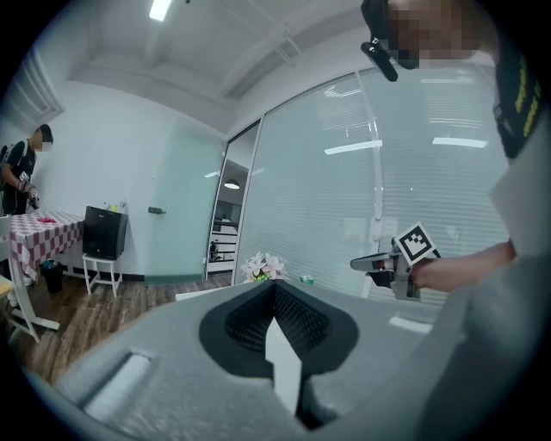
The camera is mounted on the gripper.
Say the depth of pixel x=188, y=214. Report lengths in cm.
Close to 167.0 cm.
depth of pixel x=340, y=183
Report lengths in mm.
I'd say 692 mm.
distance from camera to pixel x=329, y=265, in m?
About 0.675 m from the camera.
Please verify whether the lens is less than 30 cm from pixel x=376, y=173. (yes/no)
No.
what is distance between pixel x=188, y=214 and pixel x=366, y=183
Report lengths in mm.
About 2048 mm, straight-line.
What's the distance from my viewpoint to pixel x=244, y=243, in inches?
It's 47.5 in away.
